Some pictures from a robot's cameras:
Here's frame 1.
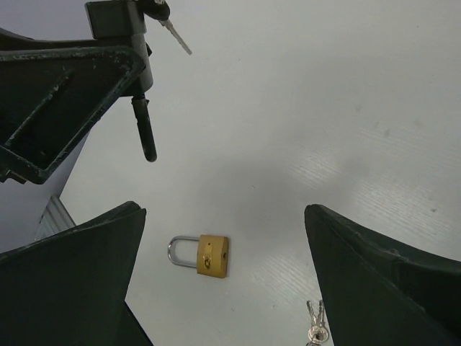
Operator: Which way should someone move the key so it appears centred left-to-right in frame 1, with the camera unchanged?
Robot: left
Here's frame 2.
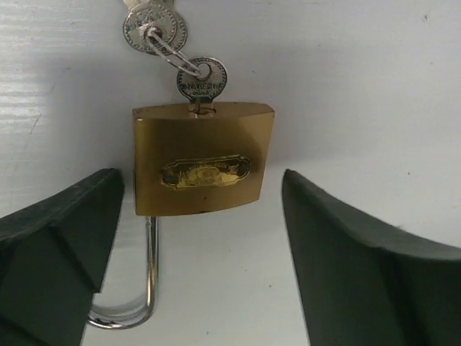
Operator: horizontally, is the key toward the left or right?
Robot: left
